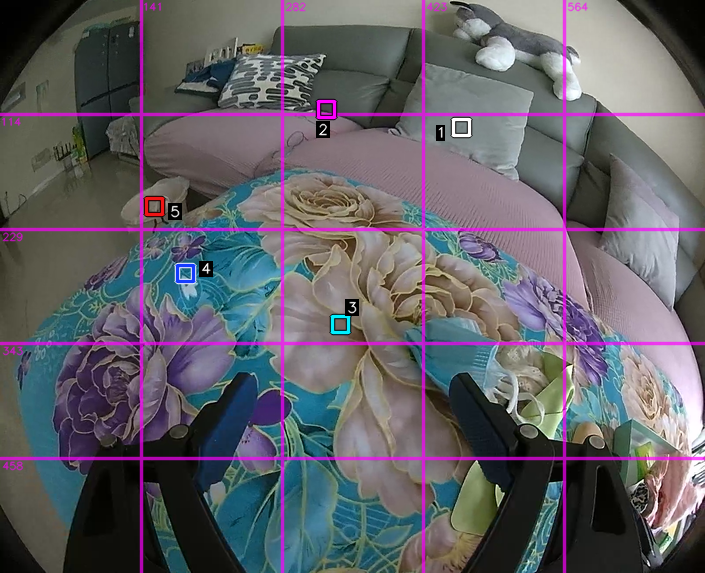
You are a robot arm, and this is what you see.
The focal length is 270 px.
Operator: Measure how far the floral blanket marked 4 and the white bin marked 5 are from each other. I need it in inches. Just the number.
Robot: 26.2
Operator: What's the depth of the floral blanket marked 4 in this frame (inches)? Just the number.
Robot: 9.2
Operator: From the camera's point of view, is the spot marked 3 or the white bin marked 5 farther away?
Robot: white bin marked 5
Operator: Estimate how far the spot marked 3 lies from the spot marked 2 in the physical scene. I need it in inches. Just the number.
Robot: 40.1
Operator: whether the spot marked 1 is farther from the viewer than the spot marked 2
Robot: No
